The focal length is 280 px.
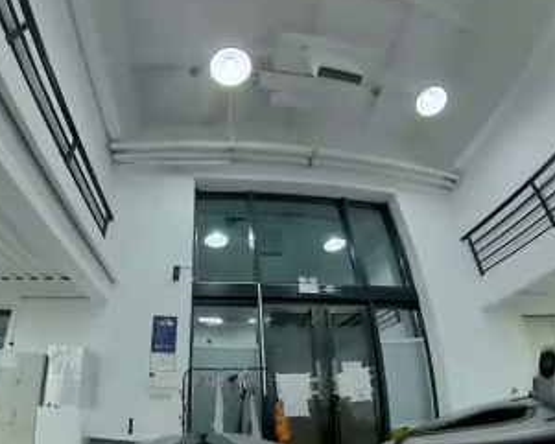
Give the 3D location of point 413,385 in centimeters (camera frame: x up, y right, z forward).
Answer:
(-215.3, 205.7, 346.5)

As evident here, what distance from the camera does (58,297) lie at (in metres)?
2.71

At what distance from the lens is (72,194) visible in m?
1.94

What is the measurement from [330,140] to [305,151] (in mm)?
881

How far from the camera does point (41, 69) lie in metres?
1.88

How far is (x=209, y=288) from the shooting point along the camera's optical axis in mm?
3509

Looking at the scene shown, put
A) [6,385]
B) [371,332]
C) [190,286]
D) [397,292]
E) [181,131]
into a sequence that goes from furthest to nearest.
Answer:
1. [181,131]
2. [397,292]
3. [371,332]
4. [190,286]
5. [6,385]

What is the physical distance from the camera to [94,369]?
2308mm

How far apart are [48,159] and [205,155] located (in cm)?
285.1

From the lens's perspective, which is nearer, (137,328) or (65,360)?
(65,360)

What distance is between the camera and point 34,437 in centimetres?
141.4

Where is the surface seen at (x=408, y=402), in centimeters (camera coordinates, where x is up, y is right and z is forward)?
(-232.1, 195.2, 330.1)

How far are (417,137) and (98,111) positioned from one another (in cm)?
552.3

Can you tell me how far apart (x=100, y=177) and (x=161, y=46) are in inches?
85.51

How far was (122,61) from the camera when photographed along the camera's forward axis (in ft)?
12.22

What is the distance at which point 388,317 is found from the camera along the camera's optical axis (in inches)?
159.63

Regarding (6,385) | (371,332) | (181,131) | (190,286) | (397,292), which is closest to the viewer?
(6,385)

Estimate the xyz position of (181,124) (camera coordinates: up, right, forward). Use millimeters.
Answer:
(1809, -1617, 4861)

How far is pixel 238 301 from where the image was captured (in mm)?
3551

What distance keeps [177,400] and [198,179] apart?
3.28m

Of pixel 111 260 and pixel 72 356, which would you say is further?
pixel 111 260

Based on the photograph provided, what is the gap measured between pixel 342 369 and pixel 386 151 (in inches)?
157.76

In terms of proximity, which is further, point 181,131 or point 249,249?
point 181,131
